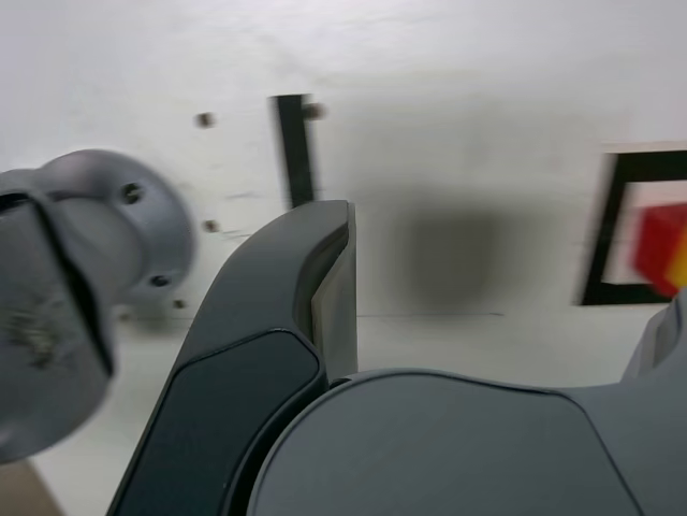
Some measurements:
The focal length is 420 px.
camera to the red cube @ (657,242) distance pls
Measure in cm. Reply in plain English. 26.8 cm from the camera.
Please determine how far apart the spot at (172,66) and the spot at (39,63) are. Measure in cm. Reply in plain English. Roughly 7.6 cm in a straight line.
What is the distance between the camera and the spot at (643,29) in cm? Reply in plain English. That's 21.4 cm.
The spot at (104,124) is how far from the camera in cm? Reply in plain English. Somewhere near 24.8 cm.
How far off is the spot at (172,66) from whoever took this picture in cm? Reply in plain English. About 23.1 cm from the camera.
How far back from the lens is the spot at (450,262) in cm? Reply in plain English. About 28.2 cm.
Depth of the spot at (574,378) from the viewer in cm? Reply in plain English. Roughly 32.5 cm.
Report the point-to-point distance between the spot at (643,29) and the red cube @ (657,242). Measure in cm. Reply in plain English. About 13.0 cm apart.
